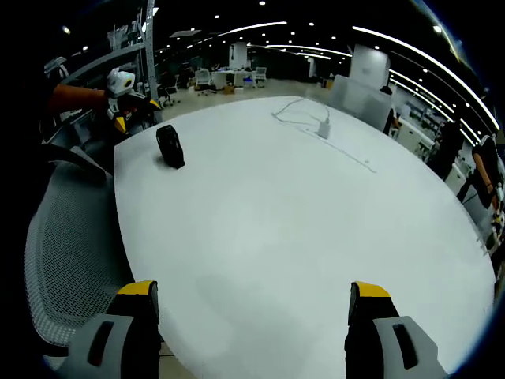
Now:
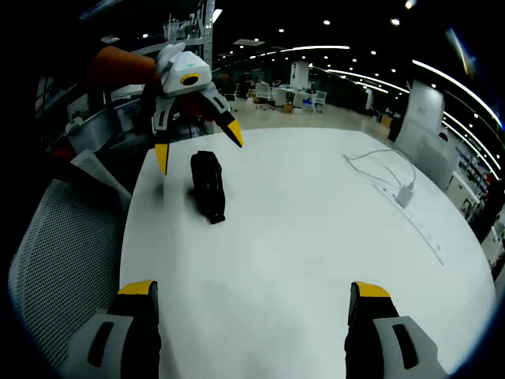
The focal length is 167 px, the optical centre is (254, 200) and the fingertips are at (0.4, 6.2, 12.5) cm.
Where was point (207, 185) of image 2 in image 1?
[170, 142]
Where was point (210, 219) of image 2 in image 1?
[176, 167]
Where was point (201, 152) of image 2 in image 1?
[162, 128]
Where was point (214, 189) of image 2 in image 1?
[174, 145]
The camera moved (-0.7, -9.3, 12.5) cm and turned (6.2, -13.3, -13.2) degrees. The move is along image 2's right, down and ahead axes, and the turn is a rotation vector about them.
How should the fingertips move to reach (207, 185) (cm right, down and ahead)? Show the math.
Same point in image 1: (170, 142)
Lens distortion: too large to triangulate
Estimated depth ~ 23.8 cm
Right of the camera = (x - centre x) * depth / focal length = (207 - 254) * 23.8 / 167 = -6.7 cm
Down from the camera = (y - centre y) * depth / focal length = (185 - 200) * 23.8 / 167 = -2.1 cm
From the fingertips = (right, down, depth) - fingertips = (-6.7, -2.1, 23.8) - (0.4, 6.2, 12.5) = (-7.1, -8.3, 11.3) cm
Would closing now pinch that exact spot? no
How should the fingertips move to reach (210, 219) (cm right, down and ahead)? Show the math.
Same point in image 1: (176, 167)
Lens distortion: too large to triangulate
Estimated depth ~ 25.1 cm
Right of the camera ~ -6.8 cm
Down from the camera ~ 3.0 cm
From the fingertips = (right, down, depth) - fingertips = (-6.8, 3.0, 25.1) - (0.4, 6.2, 12.5) = (-7.2, -3.2, 12.6) cm
Would closing now pinch that exact spot? no
